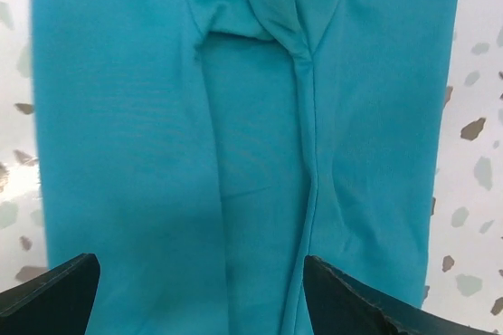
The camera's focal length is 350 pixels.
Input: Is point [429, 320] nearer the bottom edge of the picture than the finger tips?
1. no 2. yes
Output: 2. yes
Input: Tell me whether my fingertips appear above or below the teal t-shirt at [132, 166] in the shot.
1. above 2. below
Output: 2. below
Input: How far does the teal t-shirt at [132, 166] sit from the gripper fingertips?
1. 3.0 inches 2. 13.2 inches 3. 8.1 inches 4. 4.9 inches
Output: 1. 3.0 inches
